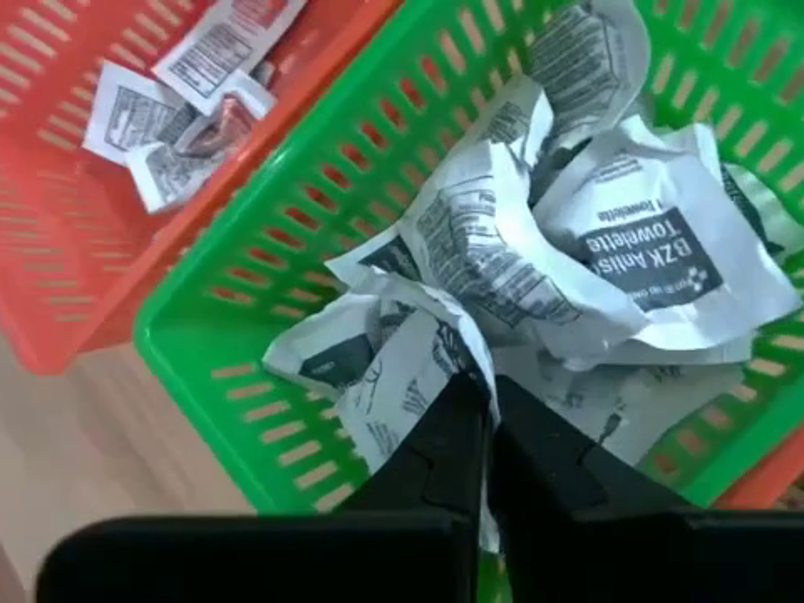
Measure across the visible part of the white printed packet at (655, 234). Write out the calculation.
True size ≈ 5.0 cm
Endpoints: (582, 152), (745, 335)
Apparent size = √((745 − 582)² + (335 − 152)²) = 245 px
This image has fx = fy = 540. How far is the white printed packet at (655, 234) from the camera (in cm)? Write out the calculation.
Depth = focal length × true size / apparent size = 540 × 5.0 / 245 = 11.0 cm
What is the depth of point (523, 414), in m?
0.085
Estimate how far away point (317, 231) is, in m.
0.144
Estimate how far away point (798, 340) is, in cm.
10.0
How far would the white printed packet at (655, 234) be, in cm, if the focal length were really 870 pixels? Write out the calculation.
Depth = focal length × true size / apparent size = 870 × 5.0 / 245 = 17.8 cm
